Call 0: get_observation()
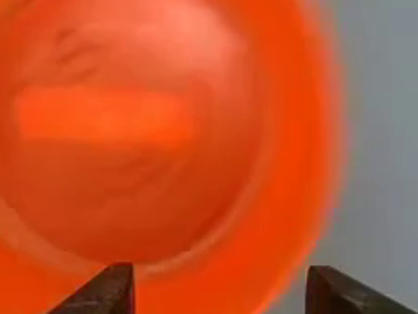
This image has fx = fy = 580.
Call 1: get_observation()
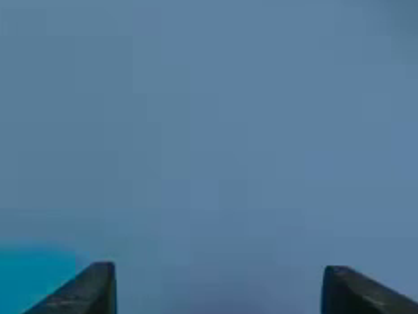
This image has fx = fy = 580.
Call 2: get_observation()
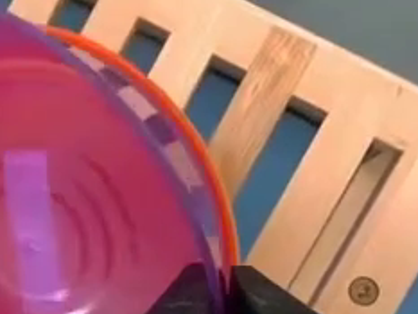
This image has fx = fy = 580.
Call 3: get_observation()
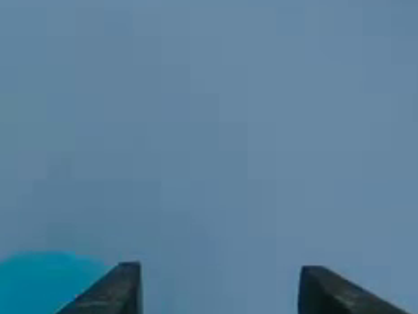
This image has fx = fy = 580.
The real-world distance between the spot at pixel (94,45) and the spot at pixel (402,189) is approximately 0.20 metres.
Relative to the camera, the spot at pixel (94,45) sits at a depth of 0.34 metres.
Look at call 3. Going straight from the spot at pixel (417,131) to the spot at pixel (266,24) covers 0.11 metres.
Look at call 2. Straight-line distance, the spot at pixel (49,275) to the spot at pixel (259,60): 0.09 metres.
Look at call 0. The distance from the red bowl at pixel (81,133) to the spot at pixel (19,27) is 0.03 metres.
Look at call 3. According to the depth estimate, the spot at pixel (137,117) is 0.34 metres from the camera.
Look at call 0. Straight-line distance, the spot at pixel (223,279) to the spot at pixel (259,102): 0.05 metres.
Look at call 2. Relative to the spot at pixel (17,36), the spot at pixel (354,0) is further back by 1.01 metres.
